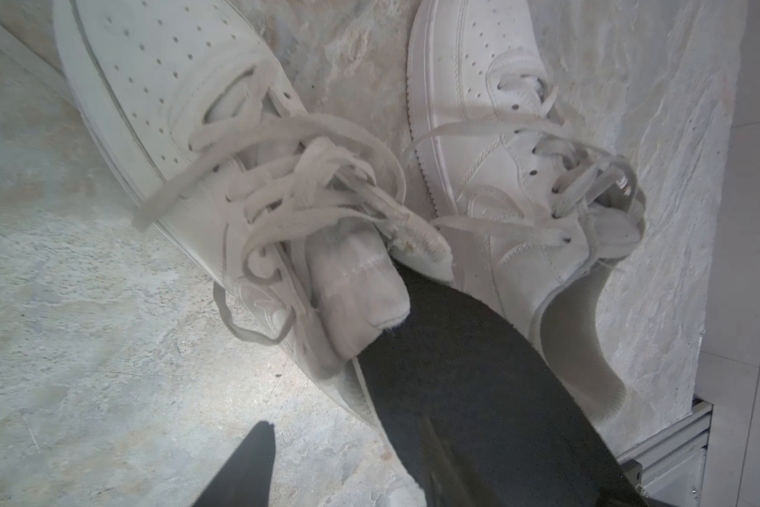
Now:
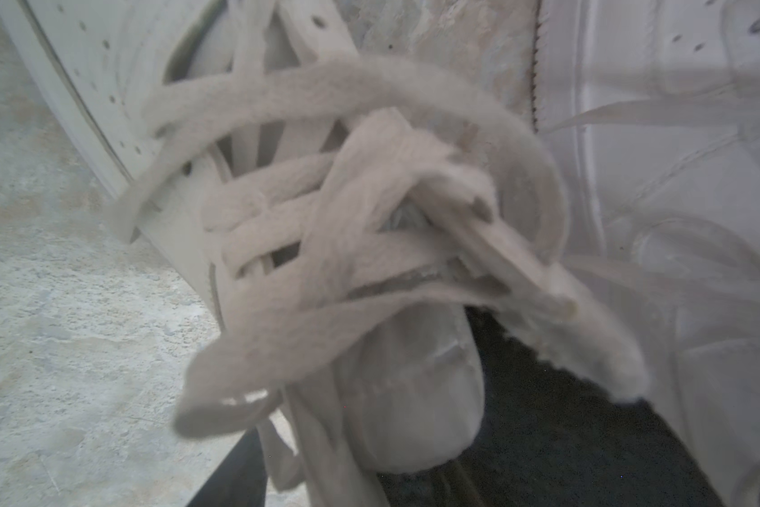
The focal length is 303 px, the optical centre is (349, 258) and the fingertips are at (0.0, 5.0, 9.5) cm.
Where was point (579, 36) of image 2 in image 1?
[427, 86]
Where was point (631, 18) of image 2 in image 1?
[449, 77]
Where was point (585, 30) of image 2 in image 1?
[429, 83]
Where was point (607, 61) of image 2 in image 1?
[441, 100]
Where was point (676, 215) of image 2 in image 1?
[481, 186]
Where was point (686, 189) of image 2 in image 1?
[484, 172]
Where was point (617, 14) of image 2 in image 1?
[444, 74]
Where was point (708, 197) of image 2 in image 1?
[493, 175]
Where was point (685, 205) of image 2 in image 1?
[484, 180]
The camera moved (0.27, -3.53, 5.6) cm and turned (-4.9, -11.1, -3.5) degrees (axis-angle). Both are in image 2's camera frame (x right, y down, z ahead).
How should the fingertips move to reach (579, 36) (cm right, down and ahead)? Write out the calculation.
In image 1: (427, 86)
Lens distortion: small
Corrected for the turn = (427, 86) rotated by (4.9, 11.1, 3.5) degrees = (514, 42)
Shift in x = 514 - 579 = -65 px
Pixels from centre = 514 - 349 = 165 px
Depth = (focal length * move right - pixels from centre * move ahead) / shift = (303 * 0.27 - 165 * 5.6) / (-65) = (81.81 - 924) / (-65) = -842.19 / (-65) = 13.0 cm
Right of the camera: about 9.9 cm
Down from the camera: about -9.0 cm
Offset = (right, down, depth) - fingertips = (9.9, -9.0, 13.0) - (0.0, 5.0, 9.5) = (9.9, -14.0, 3.5) cm
Would the fingertips close on that exact spot? no
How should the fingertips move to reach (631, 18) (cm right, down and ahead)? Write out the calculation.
In image 1: (449, 77)
Lens distortion: small
Corrected for the turn = (449, 77) rotated by (4.9, 11.1, 3.5) degrees = (542, 29)
Shift in x = 542 - 631 = -89 px
Pixels from centre = 542 - 349 = 193 px
Depth = (focal length * move right - pixels from centre * move ahead) / shift = (303 * 0.27 - 193 * 5.6) / (-89) = (81.81 - 1080.8) / (-89) = -998.99 / (-89) = 11.2 cm
Right of the camera: about 10.4 cm
Down from the camera: about -8.3 cm
Offset = (right, down, depth) - fingertips = (10.4, -8.3, 11.2) - (0.0, 5.0, 9.5) = (10.4, -13.3, 1.7) cm
Would the fingertips close on that exact spot? no
